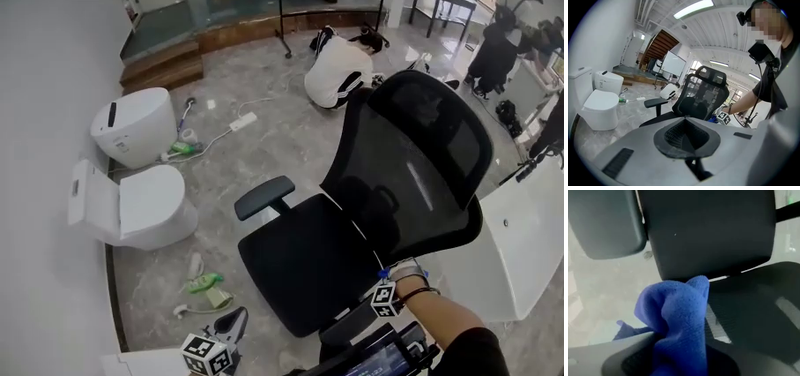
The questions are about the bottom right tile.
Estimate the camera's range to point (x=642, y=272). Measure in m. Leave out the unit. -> 0.781
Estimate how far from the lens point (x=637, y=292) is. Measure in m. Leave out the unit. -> 0.808
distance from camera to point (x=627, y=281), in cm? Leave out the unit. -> 78.3
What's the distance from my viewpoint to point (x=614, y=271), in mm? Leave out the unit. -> 747
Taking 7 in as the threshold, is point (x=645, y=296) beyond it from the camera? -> No.
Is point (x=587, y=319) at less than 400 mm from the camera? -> No.
